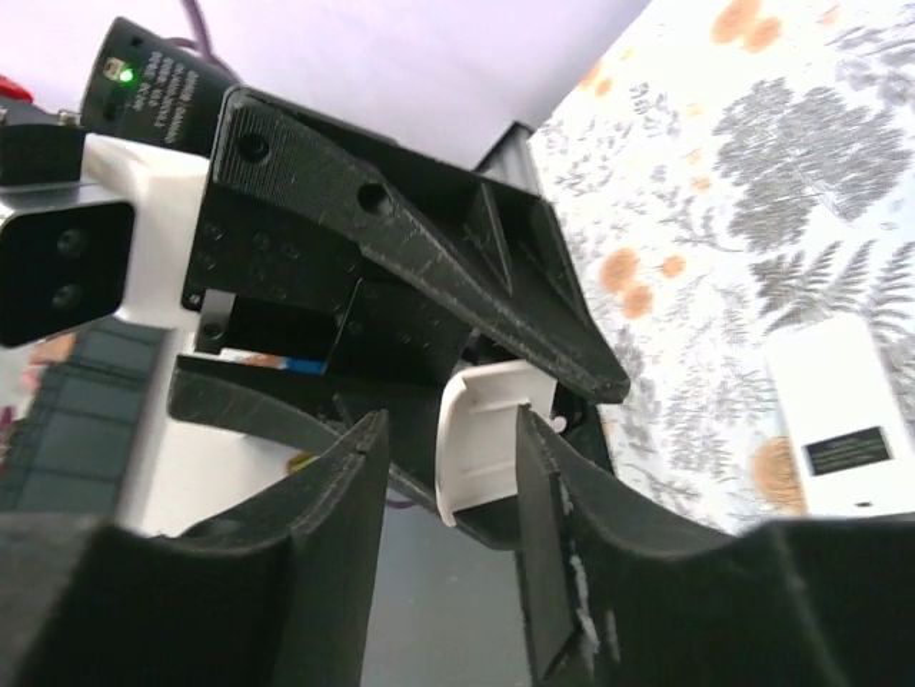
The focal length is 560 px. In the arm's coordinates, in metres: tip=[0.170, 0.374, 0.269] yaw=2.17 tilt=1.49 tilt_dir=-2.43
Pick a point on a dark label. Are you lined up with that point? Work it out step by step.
Dark label: pixel (855, 450)
Spot straight below the gripper: (452, 422)
Offset right in the image ≈ 0.019 m
Offset up in the image ≈ 0.042 m, ignoring height (the point only appears below the landing spot because of the viewpoint)
Image right, in the arm's axes = (cos(yaw), sin(yaw)) = (cos(2.17), sin(2.17)) = (-0.564, 0.826)
Image up, in the arm's axes = (-sin(yaw), cos(yaw)) = (-0.826, -0.564)
Move = offset right * image right + offset up * image up = 0.019 * (-0.564, 0.826) + 0.042 * (-0.826, -0.564) = (-0.045, -0.008) m
New position = tip + move = (0.170, 0.374) + (-0.045, -0.008) = (0.125, 0.366) m
Distance to move = sqrt((-0.045)^2 + (-0.008)^2) = 0.046 m
Lined up (within 0.02 m)? 0.046 >= 0.02, so no
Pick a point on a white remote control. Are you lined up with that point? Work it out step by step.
White remote control: pixel (839, 408)
Spot straight below the gripper: (452, 422)
Offset right in the image ≈ 0.020 m
Offset up in the image ≈ 0.064 m
Image right, in the arm's axes = (cos(yaw), sin(yaw)) = (cos(2.17), sin(2.17)) = (-0.564, 0.826)
Image up, in the arm's axes = (-sin(yaw), cos(yaw)) = (-0.826, -0.564)
Move = offset right * image right + offset up * image up = 0.020 * (-0.564, 0.826) + 0.064 * (-0.826, -0.564) = (-0.064, -0.020) m
New position = tip + move = (0.170, 0.374) + (-0.064, -0.020) = (0.106, 0.354) m
Distance to move = sqrt((-0.064)^2 + (-0.020)^2) = 0.067 m
Lined up (within 0.02 m)? 0.067 >= 0.02, so no
